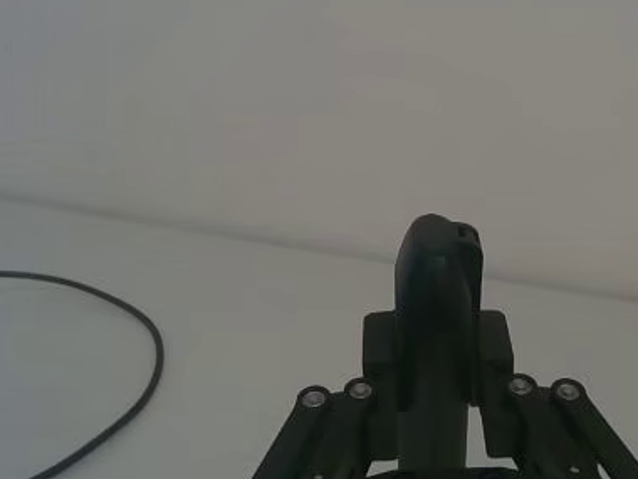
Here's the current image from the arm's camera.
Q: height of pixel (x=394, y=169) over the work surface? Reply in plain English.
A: Pixel (x=394, y=169) is 8.3 cm above the work surface.
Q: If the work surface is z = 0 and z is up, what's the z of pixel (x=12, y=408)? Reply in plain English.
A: Relative to the work surface, the height of pixel (x=12, y=408) is 0.0 cm.
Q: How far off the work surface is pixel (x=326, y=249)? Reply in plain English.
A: Relative to the work surface, the height of pixel (x=326, y=249) is 0.0 cm.
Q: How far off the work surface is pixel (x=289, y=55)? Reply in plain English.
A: Relative to the work surface, the height of pixel (x=289, y=55) is 17.0 cm.
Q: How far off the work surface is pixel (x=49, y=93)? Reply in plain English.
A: Pixel (x=49, y=93) is 11.7 cm above the work surface.
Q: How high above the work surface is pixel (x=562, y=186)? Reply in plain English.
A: Pixel (x=562, y=186) is 8.6 cm above the work surface.
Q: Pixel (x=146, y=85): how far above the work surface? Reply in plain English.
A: Measured up from the work surface, pixel (x=146, y=85) is at 13.4 cm.
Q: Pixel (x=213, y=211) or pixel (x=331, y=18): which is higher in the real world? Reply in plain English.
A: The one that's higher is pixel (x=331, y=18).
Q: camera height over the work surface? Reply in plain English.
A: The camera is 28.5 cm above the work surface.
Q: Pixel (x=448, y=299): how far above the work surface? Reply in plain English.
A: Measured up from the work surface, pixel (x=448, y=299) is at 21.0 cm.
